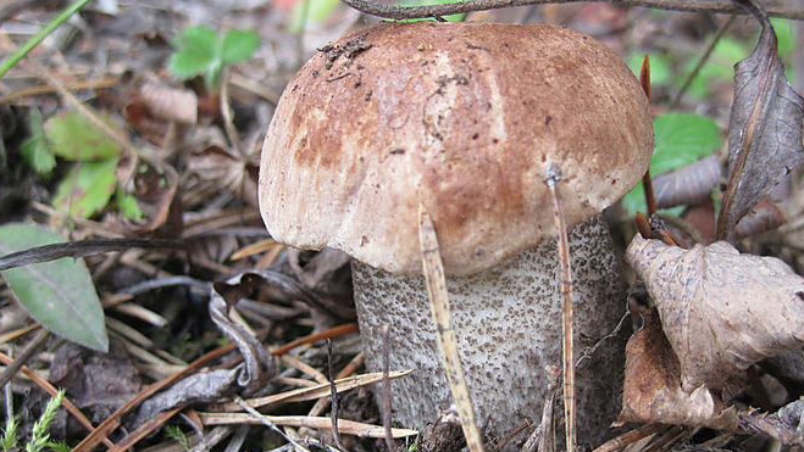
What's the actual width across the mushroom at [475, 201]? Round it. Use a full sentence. Measured across, the mushroom at [475, 201] comes to 2 inches.
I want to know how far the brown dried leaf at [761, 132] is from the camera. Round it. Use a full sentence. The camera is separated from the brown dried leaf at [761, 132] by 5 inches.
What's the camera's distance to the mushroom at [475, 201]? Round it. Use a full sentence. Looking through the camera, the mushroom at [475, 201] is about 4 inches away.
